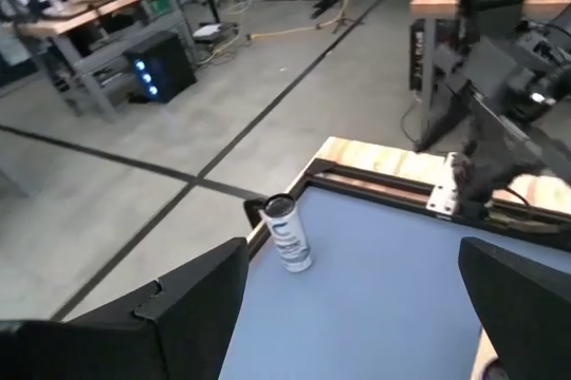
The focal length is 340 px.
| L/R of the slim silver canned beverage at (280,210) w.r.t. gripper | left |
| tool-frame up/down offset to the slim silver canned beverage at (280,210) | 16.0 cm down |
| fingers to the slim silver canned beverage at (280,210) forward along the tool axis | 41.2 cm |
